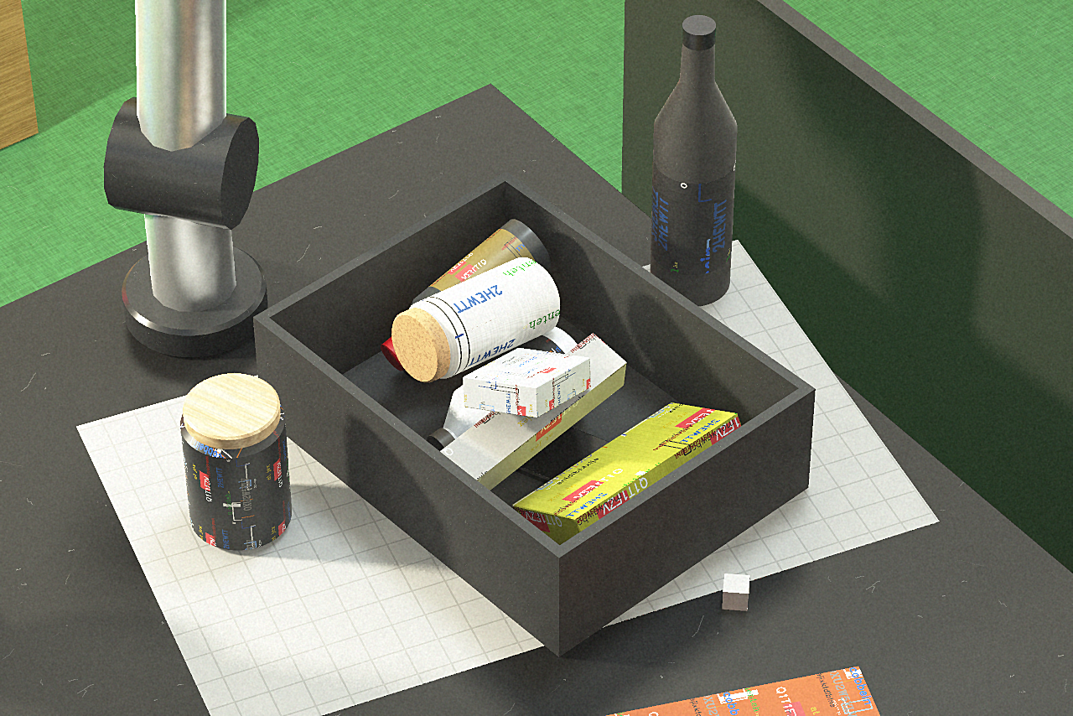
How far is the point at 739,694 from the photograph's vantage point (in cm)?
277.8

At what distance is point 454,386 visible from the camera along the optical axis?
3.08m

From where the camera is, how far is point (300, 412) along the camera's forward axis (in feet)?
9.83

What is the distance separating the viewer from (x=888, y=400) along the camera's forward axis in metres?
3.39

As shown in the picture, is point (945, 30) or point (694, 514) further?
point (945, 30)

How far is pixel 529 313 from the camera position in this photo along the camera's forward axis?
296.1cm

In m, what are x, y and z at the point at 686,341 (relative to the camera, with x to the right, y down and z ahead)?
(0.134, -0.015, 3.009)

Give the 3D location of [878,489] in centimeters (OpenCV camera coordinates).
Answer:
(30.3, 11.6, 298.8)

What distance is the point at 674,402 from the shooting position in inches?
120.76

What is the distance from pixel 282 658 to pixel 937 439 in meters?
0.81

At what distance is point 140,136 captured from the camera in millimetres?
3002

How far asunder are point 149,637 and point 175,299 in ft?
1.25

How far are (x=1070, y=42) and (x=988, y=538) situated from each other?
1709mm

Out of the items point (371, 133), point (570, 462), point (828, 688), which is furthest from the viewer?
point (371, 133)

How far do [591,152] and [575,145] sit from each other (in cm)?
2.5

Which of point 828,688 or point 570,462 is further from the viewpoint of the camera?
point 570,462

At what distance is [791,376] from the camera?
114.95 inches
